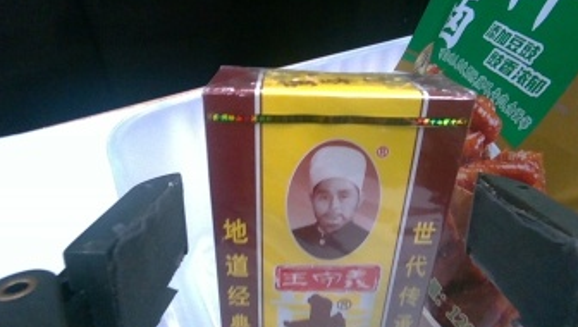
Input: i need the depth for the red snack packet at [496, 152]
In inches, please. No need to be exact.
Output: 5 in
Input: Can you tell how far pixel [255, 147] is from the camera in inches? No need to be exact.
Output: 3 in
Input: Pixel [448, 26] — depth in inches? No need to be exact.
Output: 6 in
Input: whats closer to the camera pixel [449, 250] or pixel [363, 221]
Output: Pixel [363, 221]
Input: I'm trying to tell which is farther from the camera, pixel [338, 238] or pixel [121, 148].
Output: Pixel [121, 148]
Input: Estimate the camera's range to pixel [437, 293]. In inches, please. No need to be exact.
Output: 5 in
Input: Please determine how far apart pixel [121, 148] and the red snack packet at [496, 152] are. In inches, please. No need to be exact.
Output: 6 in
